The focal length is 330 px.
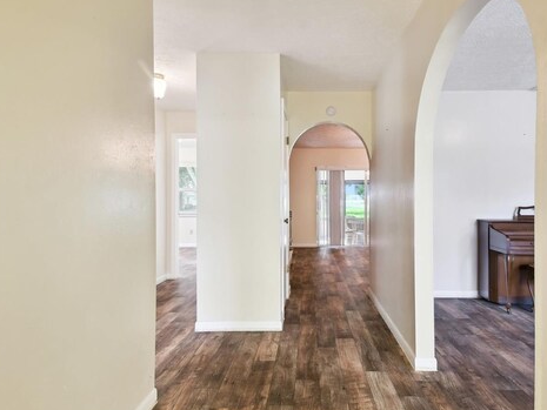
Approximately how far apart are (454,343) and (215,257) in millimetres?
2169

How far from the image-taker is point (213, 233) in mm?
3105

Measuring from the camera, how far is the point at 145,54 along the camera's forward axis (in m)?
1.89

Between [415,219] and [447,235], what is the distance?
213 cm

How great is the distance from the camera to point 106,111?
154 cm

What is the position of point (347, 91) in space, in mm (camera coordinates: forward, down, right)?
(3984, -1394, 919)

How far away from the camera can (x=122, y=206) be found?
1.67 metres

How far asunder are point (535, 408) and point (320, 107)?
142 inches

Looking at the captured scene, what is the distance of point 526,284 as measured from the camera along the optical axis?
3439mm

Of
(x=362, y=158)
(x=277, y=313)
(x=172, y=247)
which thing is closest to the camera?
(x=277, y=313)

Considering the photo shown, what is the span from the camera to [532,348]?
8.08 feet

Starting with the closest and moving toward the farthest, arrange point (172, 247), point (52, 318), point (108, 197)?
point (52, 318) → point (108, 197) → point (172, 247)

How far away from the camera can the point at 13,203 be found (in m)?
1.08

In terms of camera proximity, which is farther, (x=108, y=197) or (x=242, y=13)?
(x=242, y=13)

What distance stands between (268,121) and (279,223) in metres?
0.94

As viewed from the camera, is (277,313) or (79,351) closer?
(79,351)

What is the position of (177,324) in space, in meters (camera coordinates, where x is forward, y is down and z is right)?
(3.32, 1.15, -0.91)

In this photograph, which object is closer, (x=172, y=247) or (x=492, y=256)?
(x=492, y=256)

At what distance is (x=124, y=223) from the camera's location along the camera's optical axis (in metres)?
1.68

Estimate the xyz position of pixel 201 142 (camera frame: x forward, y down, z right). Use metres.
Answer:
(3.11, -0.57, -0.63)

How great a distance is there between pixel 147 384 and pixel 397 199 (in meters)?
2.20

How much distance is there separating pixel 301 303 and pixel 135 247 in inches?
97.3

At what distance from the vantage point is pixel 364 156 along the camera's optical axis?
329 inches
